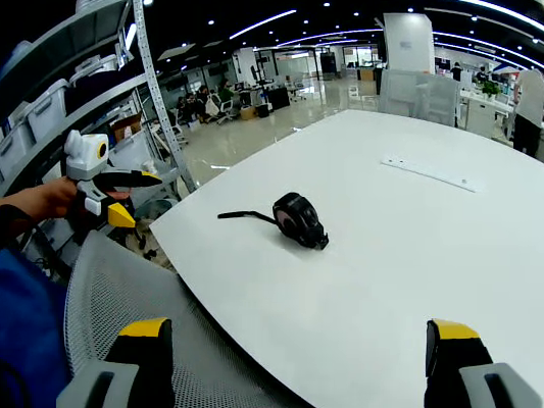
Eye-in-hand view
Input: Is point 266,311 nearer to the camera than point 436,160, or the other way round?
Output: point 266,311
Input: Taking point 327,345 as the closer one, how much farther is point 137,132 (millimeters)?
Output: 874
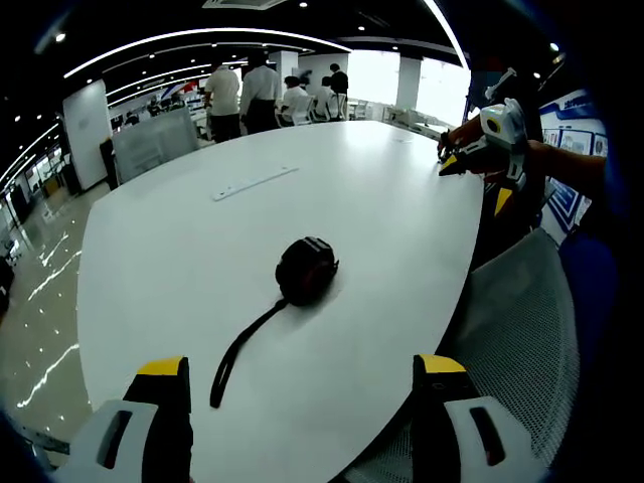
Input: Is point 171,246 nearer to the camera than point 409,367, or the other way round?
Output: point 409,367
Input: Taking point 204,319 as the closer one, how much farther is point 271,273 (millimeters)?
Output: 68
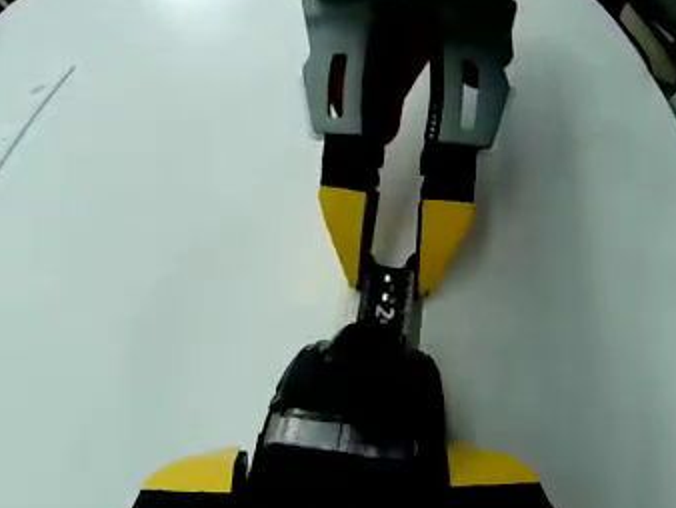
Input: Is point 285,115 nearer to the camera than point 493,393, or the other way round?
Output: point 493,393
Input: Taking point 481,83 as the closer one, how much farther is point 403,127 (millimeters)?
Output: 102
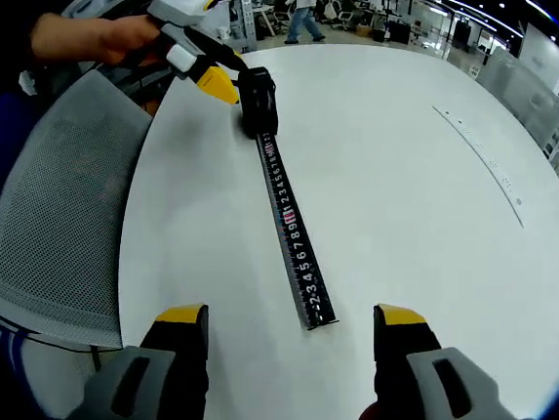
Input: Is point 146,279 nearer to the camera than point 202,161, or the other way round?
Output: point 146,279
